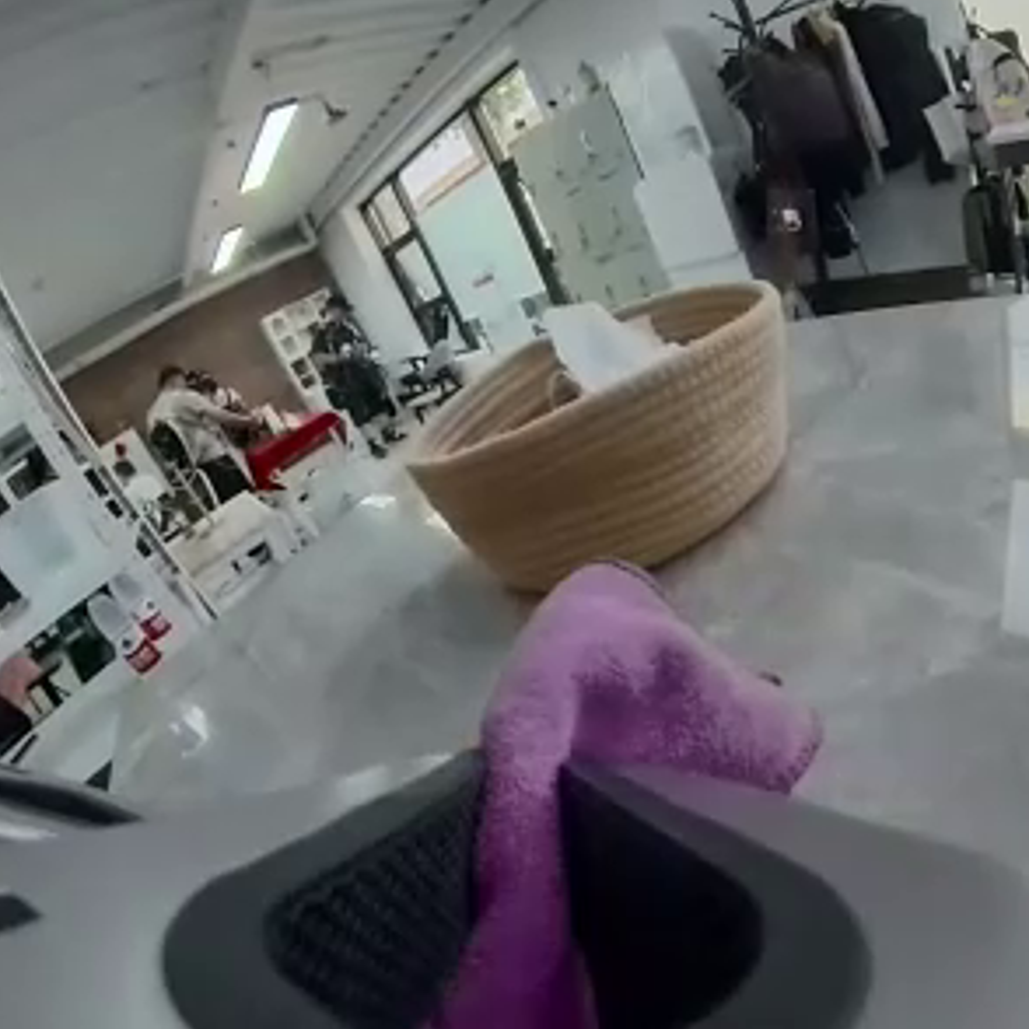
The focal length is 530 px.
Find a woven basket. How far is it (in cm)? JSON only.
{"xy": [635, 470], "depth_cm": 22.4}
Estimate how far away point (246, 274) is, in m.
4.707
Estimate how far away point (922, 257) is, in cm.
215.5
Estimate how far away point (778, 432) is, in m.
0.264
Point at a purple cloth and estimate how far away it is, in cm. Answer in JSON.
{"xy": [610, 680], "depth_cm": 10.7}
